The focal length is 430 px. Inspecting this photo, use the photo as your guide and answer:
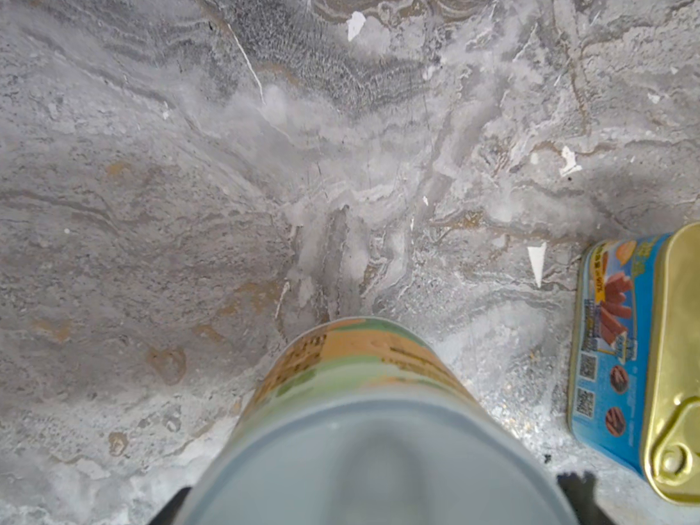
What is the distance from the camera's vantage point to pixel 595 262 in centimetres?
19.2

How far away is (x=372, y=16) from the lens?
19.2cm

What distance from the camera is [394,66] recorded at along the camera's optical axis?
193mm

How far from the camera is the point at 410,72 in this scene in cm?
19.4

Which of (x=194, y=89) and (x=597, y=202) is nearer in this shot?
(x=194, y=89)

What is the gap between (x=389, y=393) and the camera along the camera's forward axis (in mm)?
72

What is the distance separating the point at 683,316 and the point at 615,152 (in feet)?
0.29

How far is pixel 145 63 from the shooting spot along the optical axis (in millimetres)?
178

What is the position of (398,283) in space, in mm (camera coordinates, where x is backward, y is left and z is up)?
(-191, -22, -9)

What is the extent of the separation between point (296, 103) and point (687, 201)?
204mm

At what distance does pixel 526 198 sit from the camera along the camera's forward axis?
0.660 ft

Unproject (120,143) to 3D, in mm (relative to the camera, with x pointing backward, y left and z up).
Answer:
(-176, 90, 44)

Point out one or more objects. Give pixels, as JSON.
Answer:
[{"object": "orange-and-green labelled can", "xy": [351, 369]}]

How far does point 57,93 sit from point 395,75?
13.5 cm

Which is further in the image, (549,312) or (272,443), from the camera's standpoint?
(549,312)

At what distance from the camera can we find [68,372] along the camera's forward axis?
17.2cm

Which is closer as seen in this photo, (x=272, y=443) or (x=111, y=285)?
(x=272, y=443)

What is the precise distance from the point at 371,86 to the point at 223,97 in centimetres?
6.3
